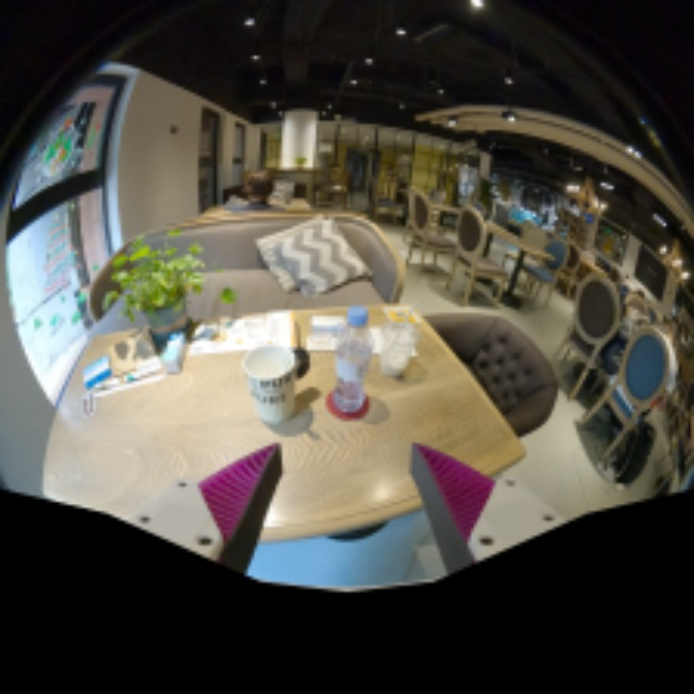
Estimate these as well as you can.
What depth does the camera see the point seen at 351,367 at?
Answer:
~44.2 centimetres
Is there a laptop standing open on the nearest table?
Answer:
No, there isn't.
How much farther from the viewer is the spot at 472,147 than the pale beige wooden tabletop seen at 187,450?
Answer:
~417.6 centimetres
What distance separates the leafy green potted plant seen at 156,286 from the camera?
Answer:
~52.2 centimetres
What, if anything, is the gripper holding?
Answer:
Nothing; it is open and empty.
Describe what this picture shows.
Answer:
A gripper with two magenta-lined fingers faces a wooden café table with a white mug, a plastic bottle and a potted plant, with a sofa and more seating beyond.
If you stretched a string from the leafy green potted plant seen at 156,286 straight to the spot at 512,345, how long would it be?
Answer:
~119.1 centimetres
